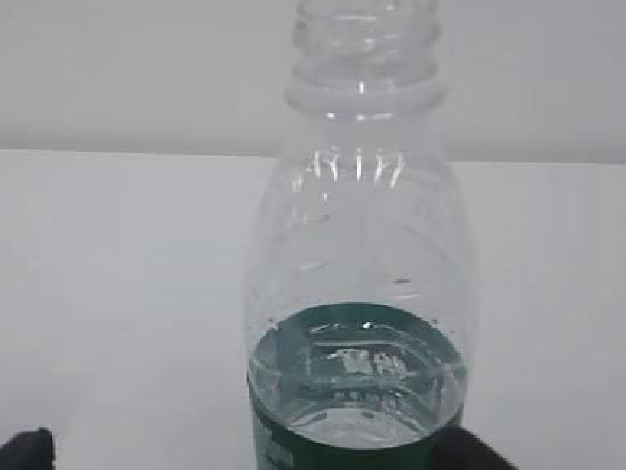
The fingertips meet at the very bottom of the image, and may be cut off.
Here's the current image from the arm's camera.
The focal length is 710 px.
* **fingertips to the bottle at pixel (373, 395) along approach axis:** 0.044 meters
